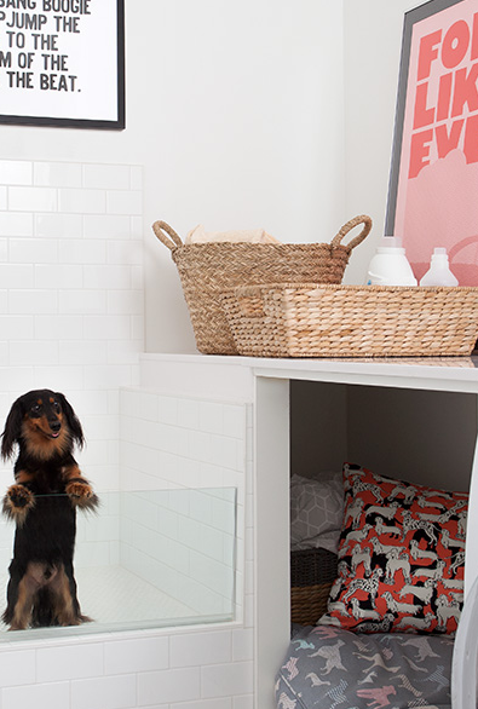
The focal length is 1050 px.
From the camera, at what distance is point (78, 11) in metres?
2.90

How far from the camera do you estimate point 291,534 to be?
259 centimetres

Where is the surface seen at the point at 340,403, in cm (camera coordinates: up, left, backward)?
(-15, -31, -321)

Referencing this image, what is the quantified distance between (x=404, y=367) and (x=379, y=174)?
58.2 inches

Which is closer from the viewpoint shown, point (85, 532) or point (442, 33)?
point (85, 532)

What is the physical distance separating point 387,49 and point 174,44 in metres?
0.61

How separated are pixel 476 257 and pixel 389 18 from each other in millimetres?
901

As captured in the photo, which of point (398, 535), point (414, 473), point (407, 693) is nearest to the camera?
point (407, 693)

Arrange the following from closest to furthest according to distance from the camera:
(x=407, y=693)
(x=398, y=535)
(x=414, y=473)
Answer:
(x=407, y=693)
(x=398, y=535)
(x=414, y=473)

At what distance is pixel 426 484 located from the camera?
9.25ft

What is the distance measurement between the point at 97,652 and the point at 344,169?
1.71 m

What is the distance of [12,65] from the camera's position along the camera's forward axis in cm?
282

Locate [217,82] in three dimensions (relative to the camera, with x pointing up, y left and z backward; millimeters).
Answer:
(802, 65, -3079)

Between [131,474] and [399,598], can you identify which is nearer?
[399,598]

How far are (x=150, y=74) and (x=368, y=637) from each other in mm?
1663

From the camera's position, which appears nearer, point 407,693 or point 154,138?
point 407,693

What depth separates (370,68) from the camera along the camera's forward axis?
308 centimetres

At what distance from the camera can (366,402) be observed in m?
3.10

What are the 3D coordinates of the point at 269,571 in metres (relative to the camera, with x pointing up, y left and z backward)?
(-0.48, -0.07, -2.33)

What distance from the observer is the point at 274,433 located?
2308mm

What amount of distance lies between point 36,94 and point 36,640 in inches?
58.9

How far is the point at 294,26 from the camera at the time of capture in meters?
3.17

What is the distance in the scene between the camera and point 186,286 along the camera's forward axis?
272 cm
